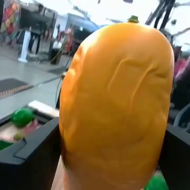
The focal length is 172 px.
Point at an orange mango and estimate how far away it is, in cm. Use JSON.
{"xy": [116, 100], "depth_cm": 7.6}
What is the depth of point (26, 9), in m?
5.169
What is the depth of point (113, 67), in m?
0.077
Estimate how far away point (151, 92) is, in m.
0.077
